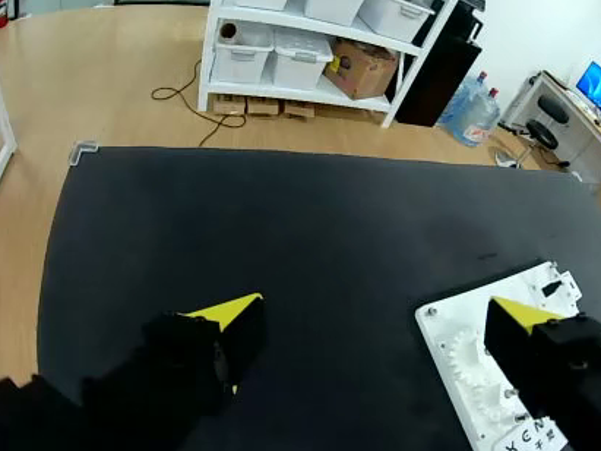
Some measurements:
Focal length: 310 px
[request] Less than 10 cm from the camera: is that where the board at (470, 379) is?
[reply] No.
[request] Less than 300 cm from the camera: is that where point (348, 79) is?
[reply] Yes.
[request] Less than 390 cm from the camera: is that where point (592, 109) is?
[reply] Yes.
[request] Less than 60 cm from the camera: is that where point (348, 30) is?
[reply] No.
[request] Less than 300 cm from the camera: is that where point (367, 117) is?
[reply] Yes.
